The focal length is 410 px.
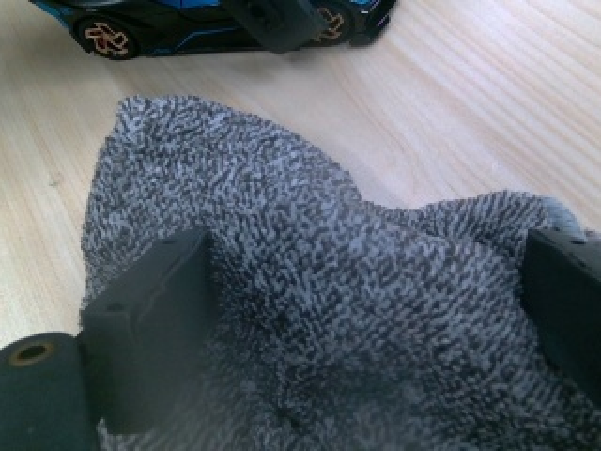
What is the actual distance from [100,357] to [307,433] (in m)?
0.048

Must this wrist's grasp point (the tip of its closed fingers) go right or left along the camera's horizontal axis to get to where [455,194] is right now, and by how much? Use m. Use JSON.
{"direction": "right", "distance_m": 0.037}

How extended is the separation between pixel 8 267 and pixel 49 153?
47 mm

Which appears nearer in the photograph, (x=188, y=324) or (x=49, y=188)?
(x=188, y=324)

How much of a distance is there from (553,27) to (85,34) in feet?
0.637

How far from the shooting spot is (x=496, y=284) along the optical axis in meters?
0.085

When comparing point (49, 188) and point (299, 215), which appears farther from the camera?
point (49, 188)

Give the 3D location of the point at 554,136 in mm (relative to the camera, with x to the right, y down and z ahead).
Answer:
(93, -33, 142)

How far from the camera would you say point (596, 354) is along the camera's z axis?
0.067 meters

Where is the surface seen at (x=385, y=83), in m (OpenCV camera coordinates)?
(0.034, -0.057, 0.161)

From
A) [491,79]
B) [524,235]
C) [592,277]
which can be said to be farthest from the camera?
[491,79]

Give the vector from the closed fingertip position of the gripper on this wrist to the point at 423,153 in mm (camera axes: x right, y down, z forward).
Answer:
(28, -33, 35)

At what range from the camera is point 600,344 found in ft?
0.217

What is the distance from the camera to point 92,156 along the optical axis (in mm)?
164

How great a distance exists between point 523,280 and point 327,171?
51 mm

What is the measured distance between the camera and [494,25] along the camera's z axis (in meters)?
0.168

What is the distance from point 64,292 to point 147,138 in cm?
7.2

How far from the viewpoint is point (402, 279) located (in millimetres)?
82

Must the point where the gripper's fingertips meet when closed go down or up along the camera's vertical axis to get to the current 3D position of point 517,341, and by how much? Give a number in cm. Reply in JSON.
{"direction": "down", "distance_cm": 1.7}

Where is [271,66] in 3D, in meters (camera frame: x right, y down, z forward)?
(-0.012, -0.067, 0.172)

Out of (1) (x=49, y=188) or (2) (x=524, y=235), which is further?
(1) (x=49, y=188)

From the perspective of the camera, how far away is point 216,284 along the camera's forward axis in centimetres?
9.3

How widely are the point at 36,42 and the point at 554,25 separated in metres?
0.231

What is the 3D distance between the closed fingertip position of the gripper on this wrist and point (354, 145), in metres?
0.054

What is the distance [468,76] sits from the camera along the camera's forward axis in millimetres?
158

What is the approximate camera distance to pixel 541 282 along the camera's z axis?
8.1 centimetres

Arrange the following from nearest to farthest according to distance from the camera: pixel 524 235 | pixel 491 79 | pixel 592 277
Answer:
1. pixel 592 277
2. pixel 524 235
3. pixel 491 79
